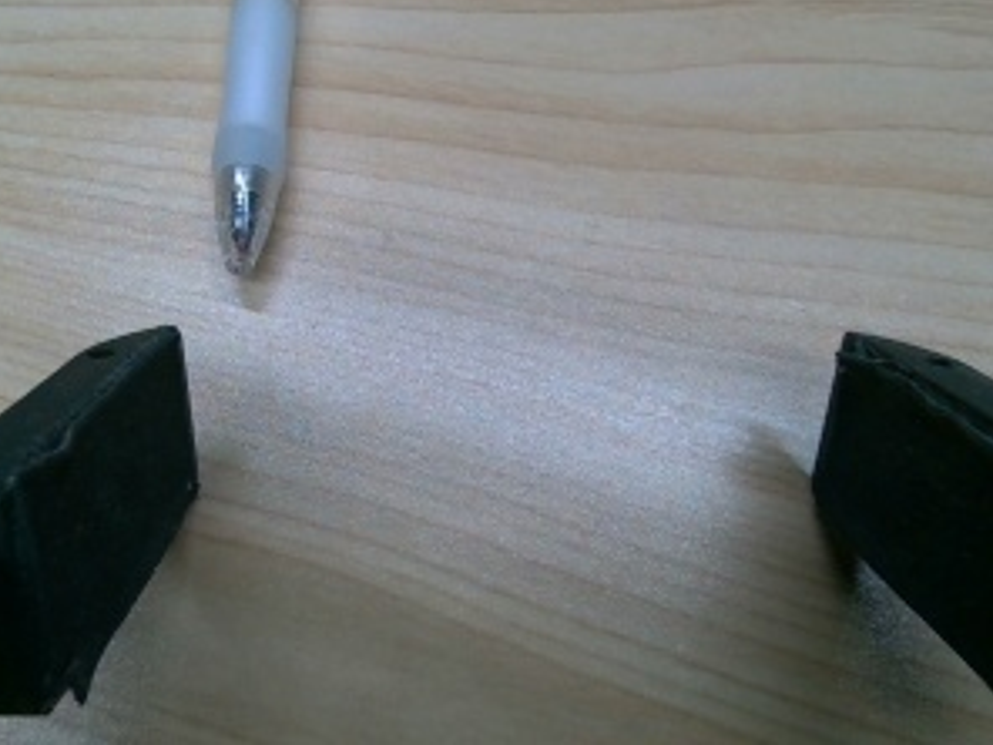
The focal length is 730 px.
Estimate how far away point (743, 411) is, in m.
0.10
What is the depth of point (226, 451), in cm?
10.3
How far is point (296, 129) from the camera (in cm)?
12.8
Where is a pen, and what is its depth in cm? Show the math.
Location: (253, 139)
Endpoints: (223, 102), (286, 110)
Apparent size = √((286 − 223)² + (110 − 102)²) = 64 px
Real size ≈ 1.0 cm
Depth = focal length × real size / apparent size = 730 × 1.0 / 64 = 11.4 cm
